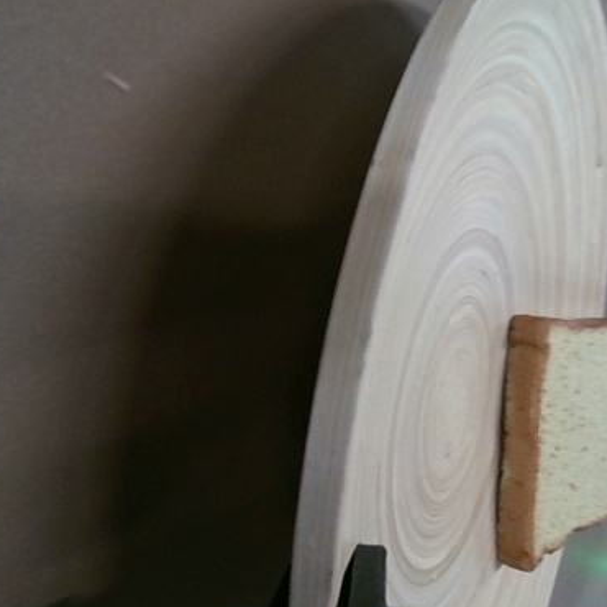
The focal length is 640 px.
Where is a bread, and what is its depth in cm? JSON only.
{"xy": [579, 376], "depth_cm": 29.8}
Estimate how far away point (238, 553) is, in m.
0.169
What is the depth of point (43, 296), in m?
0.112
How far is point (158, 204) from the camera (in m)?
0.133
